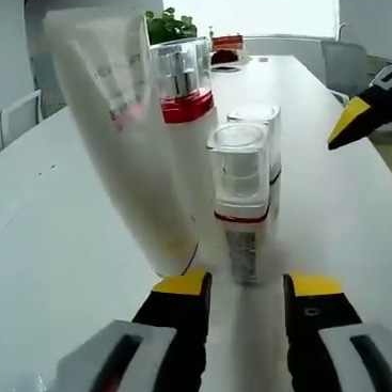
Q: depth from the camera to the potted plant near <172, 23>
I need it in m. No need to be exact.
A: 0.68
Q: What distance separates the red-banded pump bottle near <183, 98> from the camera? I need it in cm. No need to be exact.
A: 13
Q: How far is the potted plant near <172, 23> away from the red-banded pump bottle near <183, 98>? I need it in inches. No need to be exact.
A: 32
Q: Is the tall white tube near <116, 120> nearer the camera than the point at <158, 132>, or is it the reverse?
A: tall white tube near <116, 120>
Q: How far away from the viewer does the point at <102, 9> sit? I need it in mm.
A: 63
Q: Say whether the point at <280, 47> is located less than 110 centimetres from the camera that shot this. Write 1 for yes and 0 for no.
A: 0
